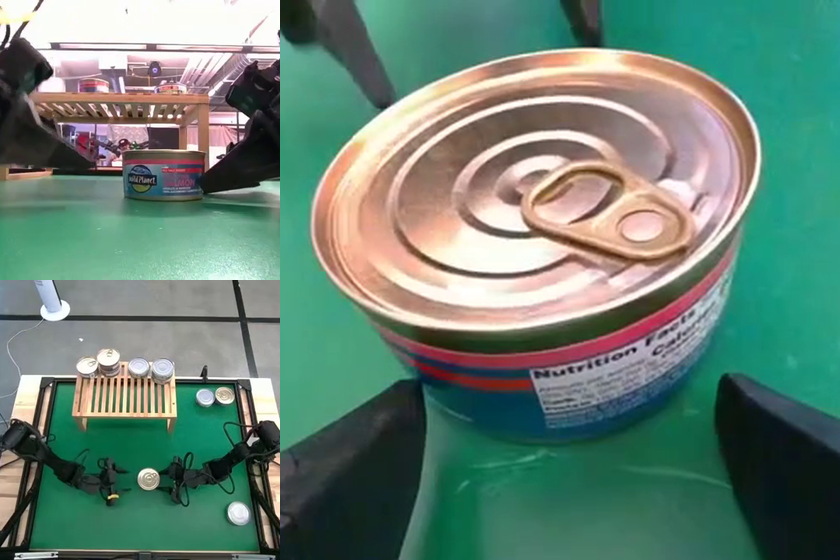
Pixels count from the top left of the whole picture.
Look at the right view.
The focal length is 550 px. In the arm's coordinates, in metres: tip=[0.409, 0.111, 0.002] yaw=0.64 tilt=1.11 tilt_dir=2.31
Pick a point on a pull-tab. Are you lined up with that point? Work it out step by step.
Pull-tab: pixel (615, 208)
Spot straight below the gripper: (574, 400)
Offset right in the image ≈ 0.012 m
Offset up in the image ≈ 0.013 m
Image right, in the arm's axes = (cos(yaw), sin(yaw)) = (cos(0.64), sin(0.64)) = (0.802, 0.597)
Image up, in the arm's axes = (-sin(yaw), cos(yaw)) = (-0.597, 0.802)
Move = offset right × image right + offset up × image up = 0.012 × (0.802, 0.597) + 0.013 × (-0.597, 0.802) = (0.002, 0.018) m
Target = tip + move = (0.409, 0.111) + (0.002, 0.018) = (0.411, 0.129) m
Length of the move = √(0.002² + 0.018²) = 0.018 m
Lined up (within 0.02 m)? 0.018 < 0.02, so yes
